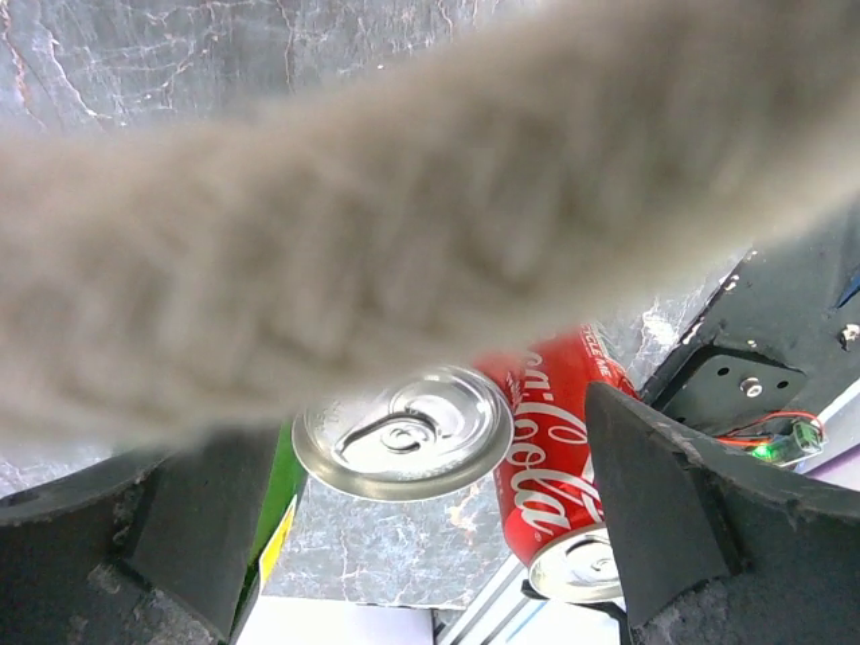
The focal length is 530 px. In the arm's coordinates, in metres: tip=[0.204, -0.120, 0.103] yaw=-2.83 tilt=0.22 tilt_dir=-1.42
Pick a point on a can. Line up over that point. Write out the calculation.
Can: at (417, 440)
Where the gripper would land: (429, 389)
Offset right in the picture ≈ -0.004 m
Offset up in the picture ≈ 0.006 m, after correcting for the viewing angle (in raw pixels, the point is below the landing spot)
Picture right, in the arm's axes = (cos(yaw), sin(yaw)) = (cos(-2.83), sin(-2.83)) = (-0.952, -0.307)
Picture up, in the arm's axes = (-sin(yaw), cos(yaw)) = (0.307, -0.952)
Move = offset right × picture right + offset up × picture up = -0.004 × (-0.952, -0.307) + 0.006 × (0.307, -0.952) = (0.006, -0.004) m
Target = tip + move = (0.204, -0.120) + (0.006, -0.004) = (0.210, -0.124) m
Distance to move = √(0.006² + (-0.004)²) = 0.007 m
Lined up before the move (within 0.02 m)? 0.007 < 0.02, so yes
